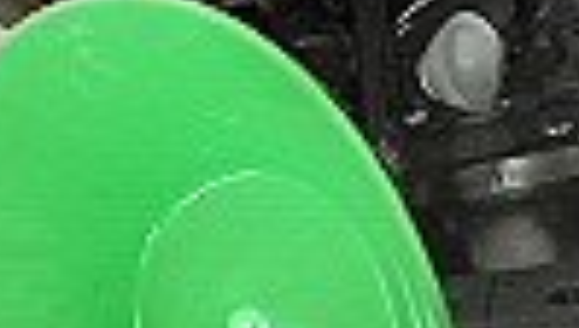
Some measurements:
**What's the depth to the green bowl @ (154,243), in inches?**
8.3 in.

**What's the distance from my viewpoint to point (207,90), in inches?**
6.7 in.

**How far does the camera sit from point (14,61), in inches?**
7.3 in.

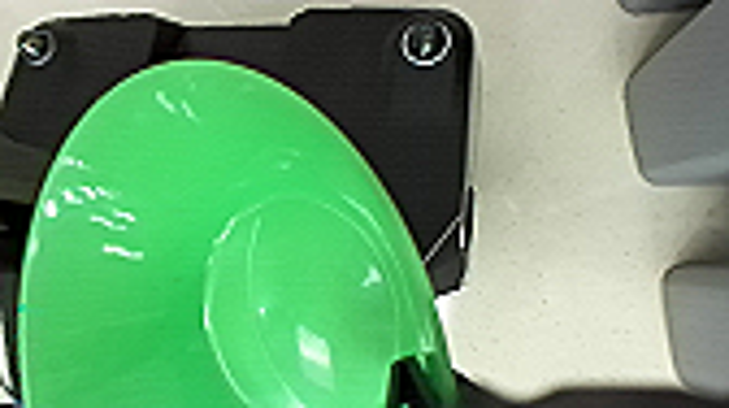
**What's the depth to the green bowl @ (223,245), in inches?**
7.1 in.

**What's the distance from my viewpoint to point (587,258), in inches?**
26.3 in.

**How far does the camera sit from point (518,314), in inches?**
25.7 in.

